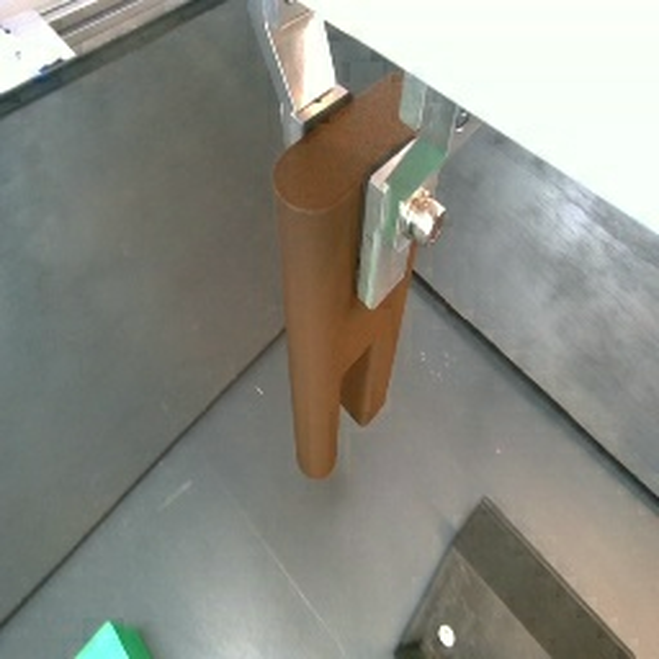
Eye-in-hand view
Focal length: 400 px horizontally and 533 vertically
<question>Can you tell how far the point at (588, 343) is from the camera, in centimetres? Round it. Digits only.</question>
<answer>36</answer>
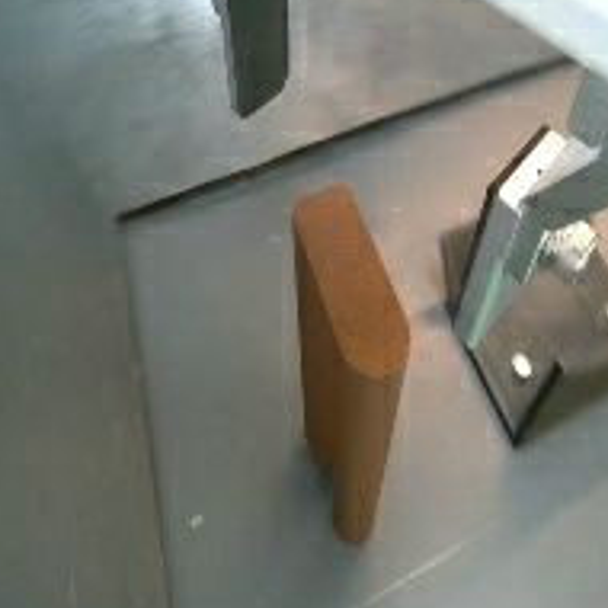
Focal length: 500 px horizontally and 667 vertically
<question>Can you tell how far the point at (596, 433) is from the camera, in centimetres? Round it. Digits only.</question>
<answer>30</answer>
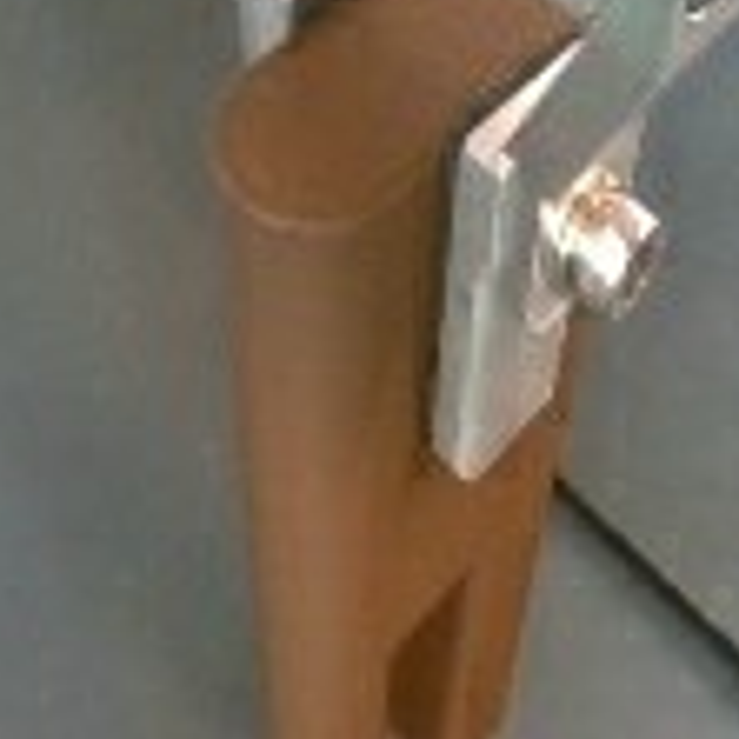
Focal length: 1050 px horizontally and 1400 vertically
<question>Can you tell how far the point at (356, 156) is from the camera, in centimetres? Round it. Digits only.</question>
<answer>12</answer>
